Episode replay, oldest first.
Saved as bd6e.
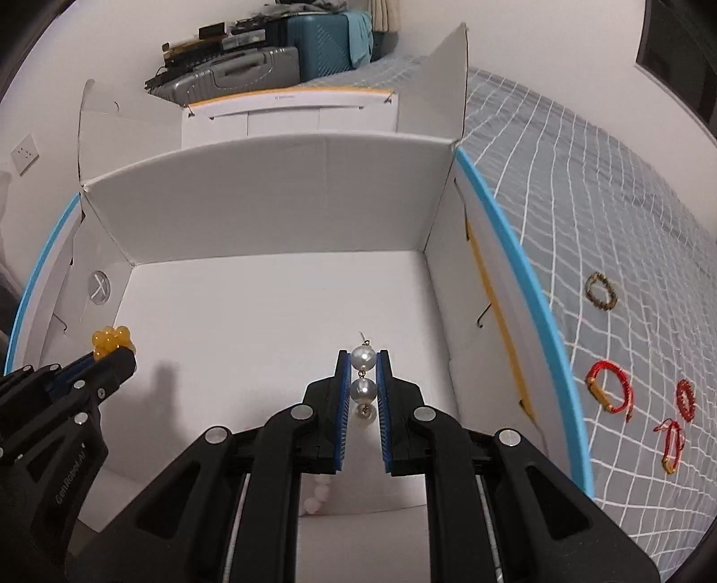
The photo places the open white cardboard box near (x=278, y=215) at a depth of 21.8 cm.
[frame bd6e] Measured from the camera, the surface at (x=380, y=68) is 73.3 cm away.
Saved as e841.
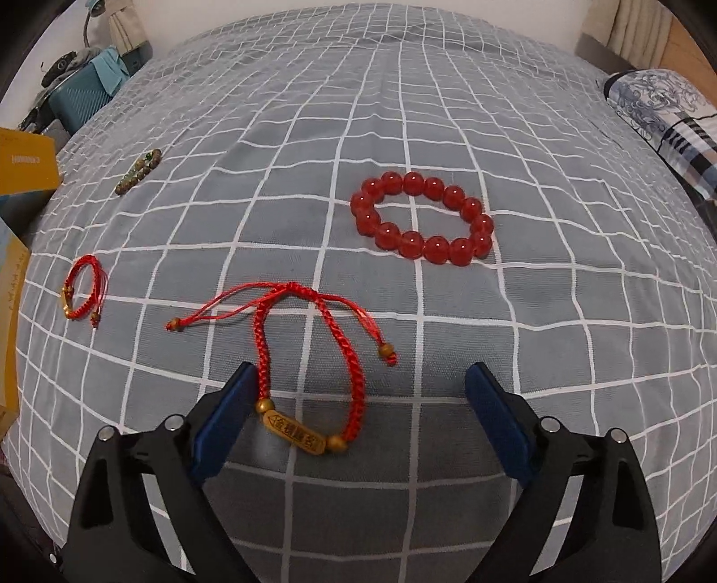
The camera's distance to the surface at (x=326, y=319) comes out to 11.9 cm.
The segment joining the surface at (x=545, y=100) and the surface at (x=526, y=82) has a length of 9.3 cm.
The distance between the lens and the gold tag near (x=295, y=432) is 9.6 cm.
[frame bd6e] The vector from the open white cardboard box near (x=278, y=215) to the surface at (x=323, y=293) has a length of 7.7 cm.
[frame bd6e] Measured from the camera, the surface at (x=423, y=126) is 24.9 cm away.
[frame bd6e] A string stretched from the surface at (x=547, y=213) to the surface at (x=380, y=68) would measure 79.5 cm.
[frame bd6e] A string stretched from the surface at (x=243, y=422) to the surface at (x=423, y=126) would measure 31.8 cm.
